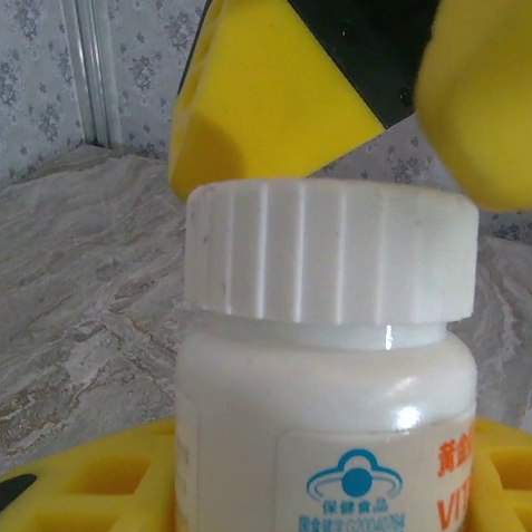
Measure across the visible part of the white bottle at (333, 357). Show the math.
True size ≈ 3.8 cm
Edge pixels: (178, 356), (473, 358)
Apparent size = √((473 − 178)² + (358 − 356)²) = 295 px
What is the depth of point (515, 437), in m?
0.07
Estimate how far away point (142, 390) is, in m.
0.32
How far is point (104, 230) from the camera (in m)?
0.48
